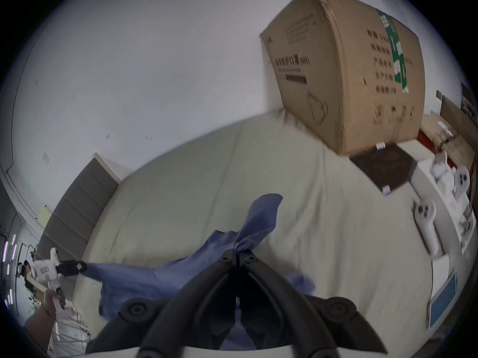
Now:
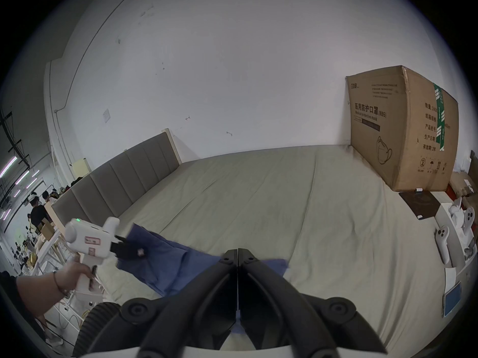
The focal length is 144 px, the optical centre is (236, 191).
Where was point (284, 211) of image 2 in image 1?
[187, 226]
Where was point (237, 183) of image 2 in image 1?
[154, 196]
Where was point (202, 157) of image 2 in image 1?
[135, 169]
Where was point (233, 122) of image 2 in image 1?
[149, 124]
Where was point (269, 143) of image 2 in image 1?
[192, 134]
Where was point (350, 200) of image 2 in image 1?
[271, 188]
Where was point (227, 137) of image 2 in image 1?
[149, 141]
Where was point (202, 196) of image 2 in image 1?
[128, 221]
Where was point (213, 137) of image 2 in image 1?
[137, 146]
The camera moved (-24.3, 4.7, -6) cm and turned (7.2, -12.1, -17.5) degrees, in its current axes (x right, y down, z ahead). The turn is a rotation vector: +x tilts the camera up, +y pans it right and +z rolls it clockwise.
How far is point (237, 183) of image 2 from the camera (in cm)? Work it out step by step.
Match in image 1: (154, 196)
Lens distortion: too large to triangulate
Depth by eye ≈ 69.3 cm
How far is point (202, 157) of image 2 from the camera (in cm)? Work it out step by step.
Match in image 1: (135, 169)
Lens distortion: too large to triangulate
Depth by eye ≈ 128.0 cm
